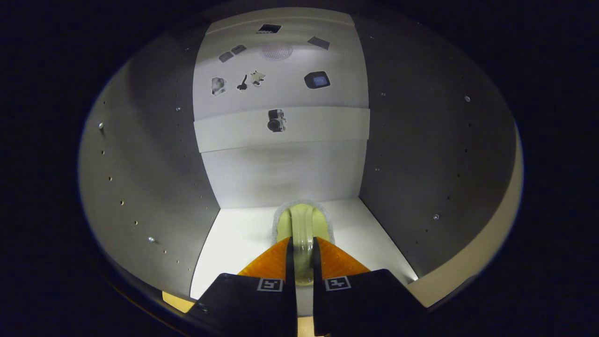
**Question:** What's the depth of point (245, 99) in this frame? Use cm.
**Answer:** 23.1cm

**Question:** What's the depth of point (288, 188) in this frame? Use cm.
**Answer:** 33.4cm

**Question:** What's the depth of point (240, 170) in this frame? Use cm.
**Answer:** 29.6cm

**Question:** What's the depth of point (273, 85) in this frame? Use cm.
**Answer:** 22.6cm

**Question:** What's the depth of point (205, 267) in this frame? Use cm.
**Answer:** 17.6cm

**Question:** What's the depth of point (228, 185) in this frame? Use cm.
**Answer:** 31.0cm

